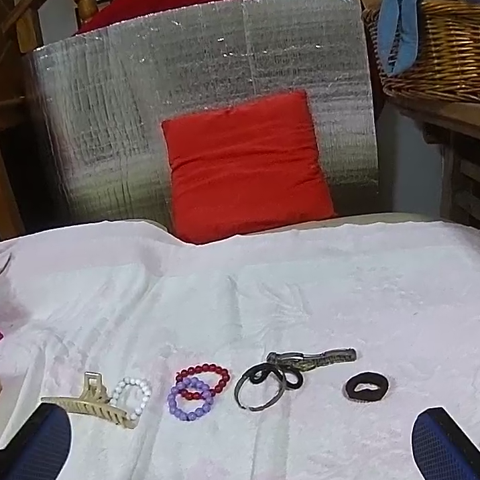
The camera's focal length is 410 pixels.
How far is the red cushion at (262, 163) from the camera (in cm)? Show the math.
Real size ~ 38.7 cm
Opposite edges: (171, 181), (317, 153)
Size in the image = sqrt((317 - 171)**2 + (181 - 153)**2) = 149 px
Distance from the camera = focal length * real size / size in the image = 410 * 38.7 / 149 = 106.5 cm
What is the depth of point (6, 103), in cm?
96.4
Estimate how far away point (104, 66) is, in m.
1.01
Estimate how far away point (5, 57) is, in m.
0.99
